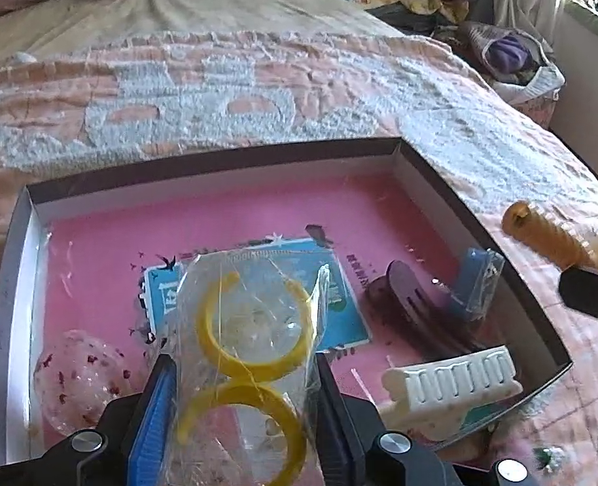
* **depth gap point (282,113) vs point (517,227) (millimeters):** 268
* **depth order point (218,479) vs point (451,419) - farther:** point (451,419)
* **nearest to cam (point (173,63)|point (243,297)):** point (243,297)
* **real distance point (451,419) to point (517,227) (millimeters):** 92
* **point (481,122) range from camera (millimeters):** 475
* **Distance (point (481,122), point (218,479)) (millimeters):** 511
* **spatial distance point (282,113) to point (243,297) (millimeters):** 329
